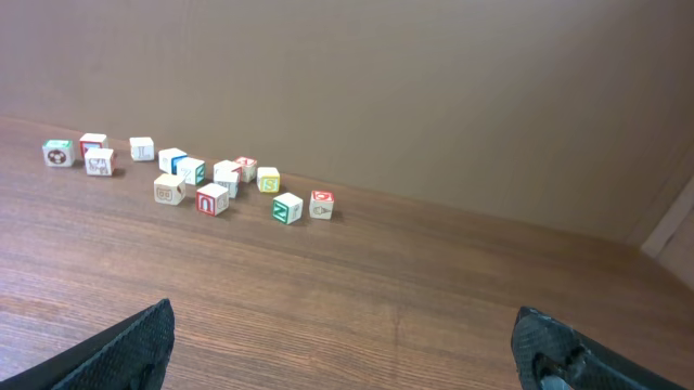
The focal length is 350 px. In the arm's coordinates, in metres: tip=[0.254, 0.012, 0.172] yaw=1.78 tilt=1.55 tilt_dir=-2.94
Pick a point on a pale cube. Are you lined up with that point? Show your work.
Pale cube: pixel (213, 194)
Where the gripper would land if it went straight down: below the picture
Offset right in the picture ≈ -0.141 m
Offset up in the picture ≈ 0.337 m
Picture right, in the arm's axes = (cos(yaw), sin(yaw)) = (cos(1.78), sin(1.78)) = (-0.208, 0.978)
Picture up, in the arm's axes = (-sin(yaw), cos(yaw)) = (-0.978, -0.208)
Move = offset right × picture right + offset up × picture up = -0.141 × (-0.208, 0.978) + 0.337 × (-0.978, -0.208) = (-0.300, -0.208) m
Target = tip + move = (0.254, 0.012) + (-0.300, -0.208) = (-0.046, -0.196) m
Distance to move = √((-0.300)² + (-0.208)²) = 0.365 m
Lined up (within 0.02 m)? 0.365 ≥ 0.02, so no
